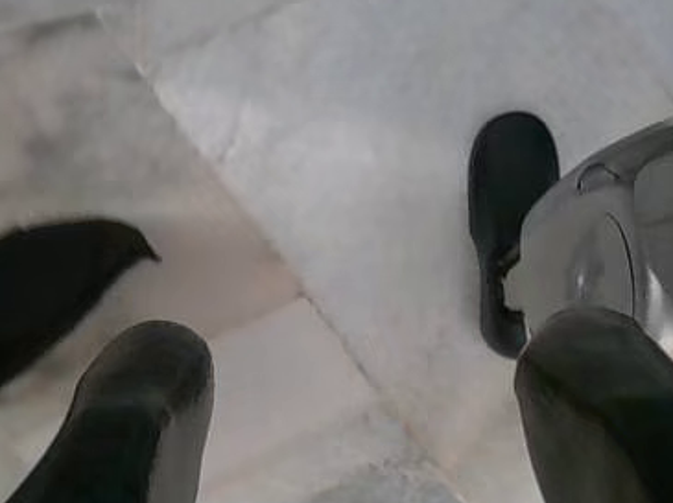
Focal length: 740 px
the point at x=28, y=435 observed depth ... 62.7 cm
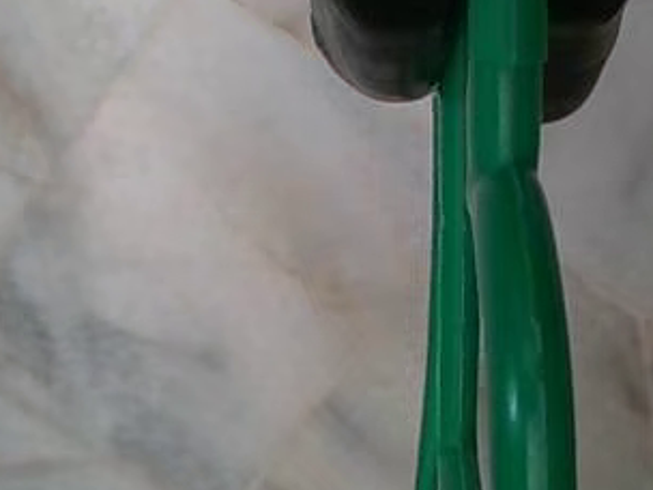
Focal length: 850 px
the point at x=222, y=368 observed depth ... 67.4 cm
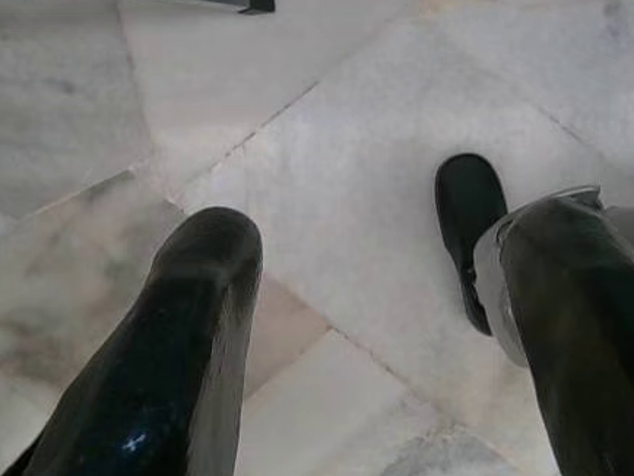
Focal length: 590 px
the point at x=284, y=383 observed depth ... 64.7 cm
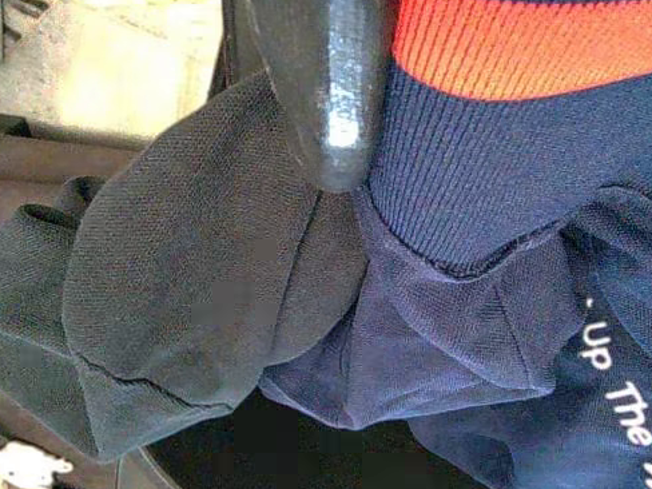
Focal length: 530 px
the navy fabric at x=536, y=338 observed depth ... 13.9 cm
